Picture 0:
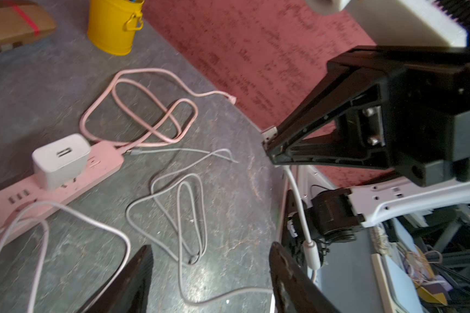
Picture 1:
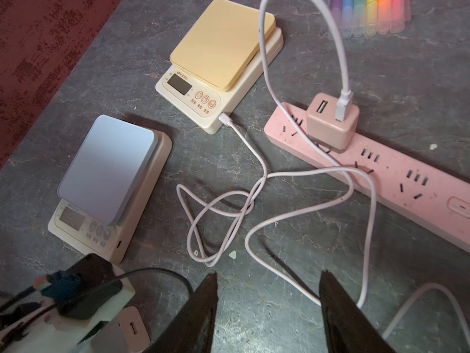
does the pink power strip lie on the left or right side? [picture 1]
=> right
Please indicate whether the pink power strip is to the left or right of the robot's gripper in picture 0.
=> left
